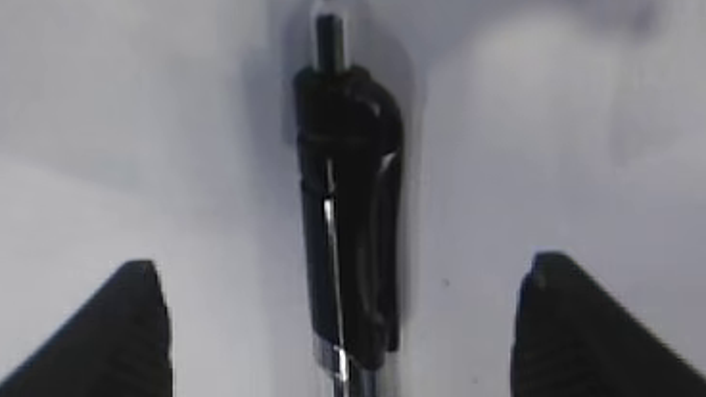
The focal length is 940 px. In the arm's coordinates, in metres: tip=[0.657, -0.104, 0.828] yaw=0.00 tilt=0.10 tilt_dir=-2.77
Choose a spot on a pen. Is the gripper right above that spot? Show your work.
Pen: at (353, 298)
Where the gripper would land: (345, 197)
Error right in the image ≈ 0.002 m
Error up in the image ≈ -0.017 m
Image right, in the arm's axes = (cos(yaw), sin(yaw)) = (cos(0.00), sin(0.00)) = (1.000, 0.000)
Image up, in the arm's axes = (-sin(yaw), cos(yaw)) = (0.000, 1.000)
Move = error right * image right + error up * image up = 0.002 * (1.000, 0.000) + (-0.017) * (0.000, 1.000) = (0.002, -0.017) m
New position = tip + move = (0.657, -0.104) + (0.002, -0.017) = (0.659, -0.121) m
Length of the move = sqrt(0.002^2 + (-0.017)^2) = 0.017 m
Lined up (within 0.02 m)? 0.017 < 0.02, so yes
